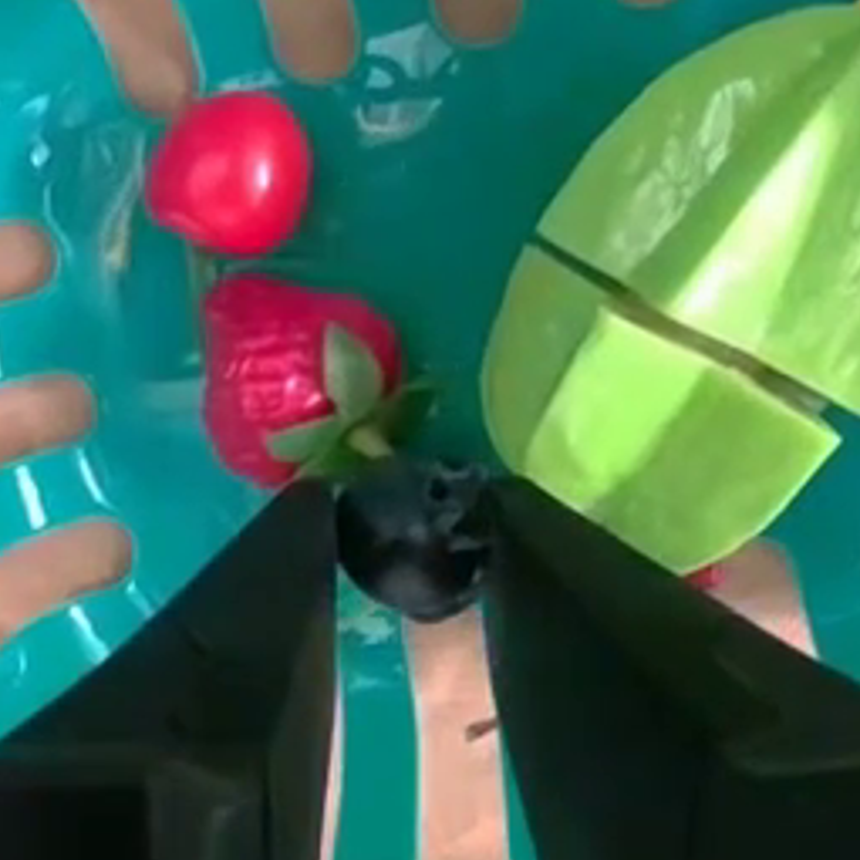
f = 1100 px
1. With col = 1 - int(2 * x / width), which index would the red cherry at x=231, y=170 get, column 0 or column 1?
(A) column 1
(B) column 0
(A)
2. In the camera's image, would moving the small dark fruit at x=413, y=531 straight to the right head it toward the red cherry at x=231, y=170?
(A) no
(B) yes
(A)
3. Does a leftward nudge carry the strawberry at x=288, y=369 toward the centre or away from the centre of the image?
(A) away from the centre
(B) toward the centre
(A)
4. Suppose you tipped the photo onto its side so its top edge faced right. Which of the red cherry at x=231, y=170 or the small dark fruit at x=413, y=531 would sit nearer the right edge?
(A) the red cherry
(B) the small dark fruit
(A)
